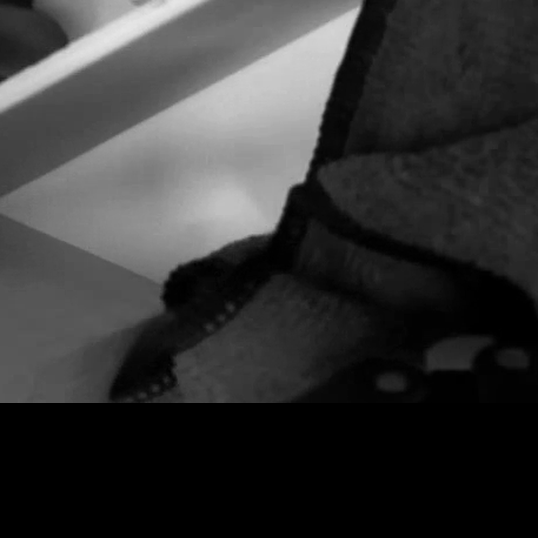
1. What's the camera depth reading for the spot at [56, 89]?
0.168 m
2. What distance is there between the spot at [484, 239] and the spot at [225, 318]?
0.045 m
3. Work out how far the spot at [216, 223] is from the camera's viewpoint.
0.222 m
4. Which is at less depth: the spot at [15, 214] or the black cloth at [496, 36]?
The black cloth at [496, 36]
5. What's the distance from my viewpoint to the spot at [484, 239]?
0.133 m
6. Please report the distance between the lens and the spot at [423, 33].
0.153 m
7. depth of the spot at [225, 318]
0.147 m
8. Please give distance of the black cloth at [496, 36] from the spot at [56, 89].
0.082 m
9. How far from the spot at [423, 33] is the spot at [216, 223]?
0.088 m
